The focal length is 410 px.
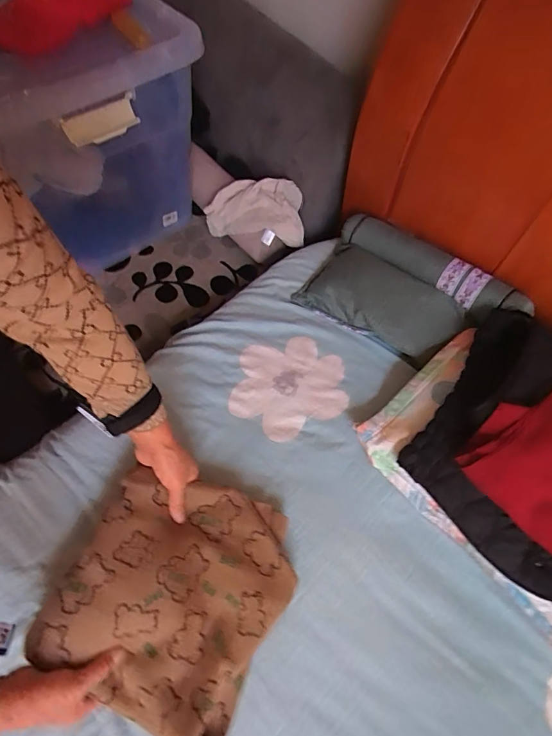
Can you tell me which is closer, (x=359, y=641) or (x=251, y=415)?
(x=359, y=641)

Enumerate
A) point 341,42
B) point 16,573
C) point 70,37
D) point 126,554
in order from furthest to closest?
point 341,42 → point 70,37 → point 16,573 → point 126,554

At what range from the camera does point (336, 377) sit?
71.2 centimetres

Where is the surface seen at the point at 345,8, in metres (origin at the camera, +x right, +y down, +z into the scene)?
(0.113, -0.585, 0.665)

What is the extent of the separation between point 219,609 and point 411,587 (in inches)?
10.73

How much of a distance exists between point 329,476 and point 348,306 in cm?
31.1

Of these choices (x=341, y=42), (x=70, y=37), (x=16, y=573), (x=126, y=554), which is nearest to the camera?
(x=126, y=554)

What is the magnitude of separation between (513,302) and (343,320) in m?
0.275

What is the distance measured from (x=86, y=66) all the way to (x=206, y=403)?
1.925 ft

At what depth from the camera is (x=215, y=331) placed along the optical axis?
757 mm

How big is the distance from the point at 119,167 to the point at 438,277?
664mm

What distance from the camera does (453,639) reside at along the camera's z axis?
552 millimetres

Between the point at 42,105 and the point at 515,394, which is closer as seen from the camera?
the point at 515,394

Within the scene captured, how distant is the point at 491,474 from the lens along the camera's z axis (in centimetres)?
51.9

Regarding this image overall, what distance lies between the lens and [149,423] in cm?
51.1

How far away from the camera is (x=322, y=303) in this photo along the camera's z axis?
0.767 meters

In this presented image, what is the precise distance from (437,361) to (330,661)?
457mm

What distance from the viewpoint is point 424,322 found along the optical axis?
0.712 meters

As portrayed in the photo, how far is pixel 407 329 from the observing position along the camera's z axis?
2.367 ft

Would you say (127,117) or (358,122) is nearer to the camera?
(127,117)

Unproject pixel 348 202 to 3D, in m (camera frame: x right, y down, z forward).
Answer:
(0.159, -0.365, 0.902)

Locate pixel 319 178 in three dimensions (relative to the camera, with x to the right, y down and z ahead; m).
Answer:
(0.095, -0.409, 0.880)

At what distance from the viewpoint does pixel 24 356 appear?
772 mm
